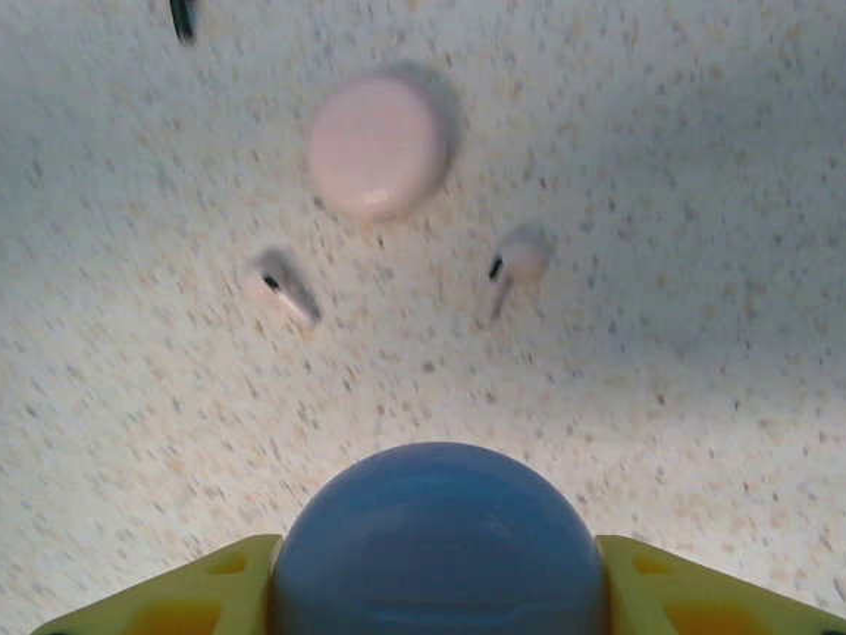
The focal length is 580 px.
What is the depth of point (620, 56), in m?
0.19
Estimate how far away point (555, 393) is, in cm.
18.9
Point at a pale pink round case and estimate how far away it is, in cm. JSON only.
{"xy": [378, 150], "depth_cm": 18.7}
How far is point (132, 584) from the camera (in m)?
0.23
